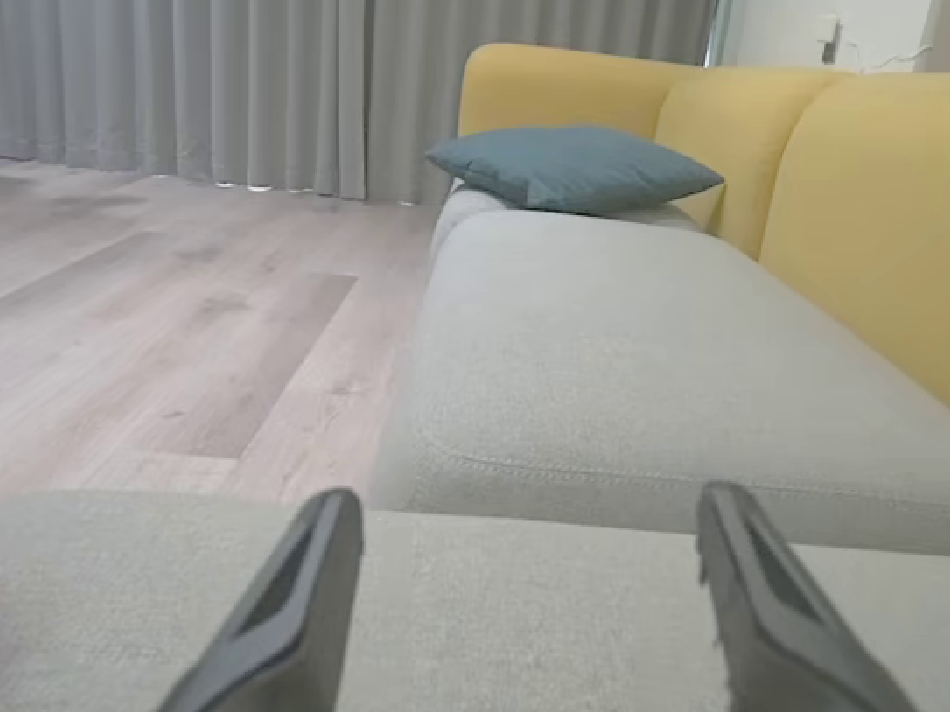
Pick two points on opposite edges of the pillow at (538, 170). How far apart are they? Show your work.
Real span ≈ 57.0 cm
Opposite edges: (445, 170), (712, 170)
Span in the image = 712 − 445 = 267 px
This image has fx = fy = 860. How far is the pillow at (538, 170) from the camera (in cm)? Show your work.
Depth = focal length × real span / span in the image = 860 × 57.0 / 267 = 183.6 cm
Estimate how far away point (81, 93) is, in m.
3.49
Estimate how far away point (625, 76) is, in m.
2.73
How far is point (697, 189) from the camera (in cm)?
181.6
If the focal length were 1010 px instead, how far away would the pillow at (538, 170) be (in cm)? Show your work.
Depth = focal length × real span / span in the image = 1010 × 57.0 / 267 = 215.6 cm
